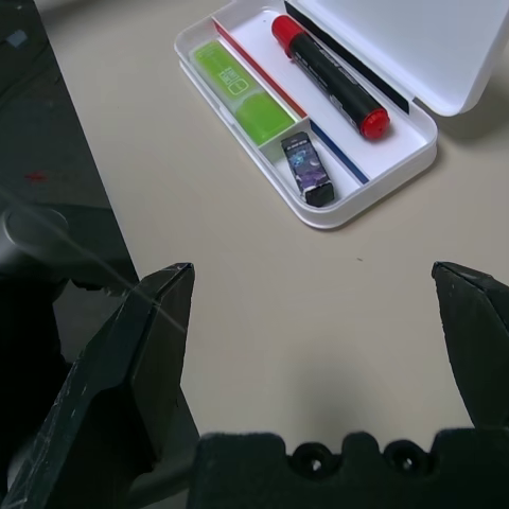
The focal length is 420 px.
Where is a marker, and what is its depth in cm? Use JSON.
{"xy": [349, 98], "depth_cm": 22.8}
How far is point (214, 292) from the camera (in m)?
0.211
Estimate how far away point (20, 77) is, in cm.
178.1
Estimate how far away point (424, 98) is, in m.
0.214
